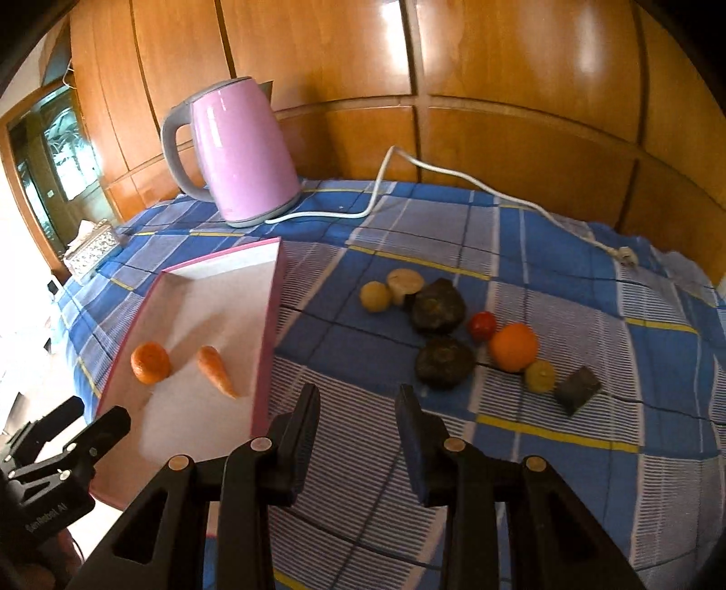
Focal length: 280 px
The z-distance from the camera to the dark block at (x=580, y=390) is 14.4 cm.
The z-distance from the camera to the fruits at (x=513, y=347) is 18.0 cm.
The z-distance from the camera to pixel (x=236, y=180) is 35.5 cm.
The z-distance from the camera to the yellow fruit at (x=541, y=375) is 16.9 cm.
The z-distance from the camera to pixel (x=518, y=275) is 26.5 cm.
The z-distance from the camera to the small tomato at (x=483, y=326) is 21.0 cm.
